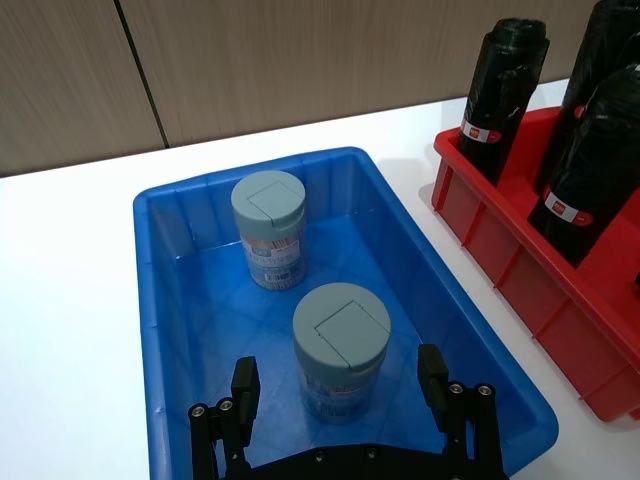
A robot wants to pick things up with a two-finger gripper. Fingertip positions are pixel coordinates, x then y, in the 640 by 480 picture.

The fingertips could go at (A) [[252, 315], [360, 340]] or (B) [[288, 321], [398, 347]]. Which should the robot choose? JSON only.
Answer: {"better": "B", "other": "finger_hits_object"}

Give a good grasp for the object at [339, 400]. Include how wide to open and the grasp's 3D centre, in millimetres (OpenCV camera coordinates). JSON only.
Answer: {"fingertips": [[274, 341], [403, 359]], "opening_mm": 70, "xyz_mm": [9, 62, 210]}

